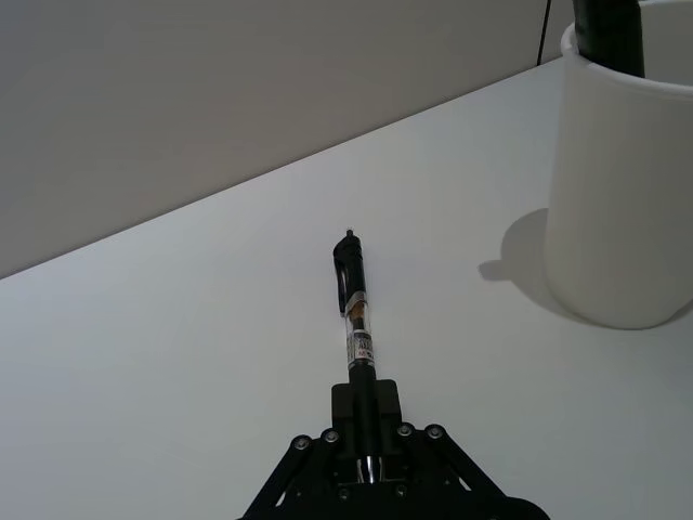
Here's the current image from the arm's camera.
Q: Find a pen and give the pixel. Write "NOT_FOUND" for anything that's not in the picture.
A: column 354, row 314
Q: What's the camera depth reading for the spot at pixel column 659, row 454? Answer in a sentence.
A: The z-distance from the camera to the spot at pixel column 659, row 454 is 0.153m.
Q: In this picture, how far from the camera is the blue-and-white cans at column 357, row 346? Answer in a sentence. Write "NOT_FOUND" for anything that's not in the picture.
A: NOT_FOUND
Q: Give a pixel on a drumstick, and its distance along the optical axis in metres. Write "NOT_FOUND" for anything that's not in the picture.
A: NOT_FOUND
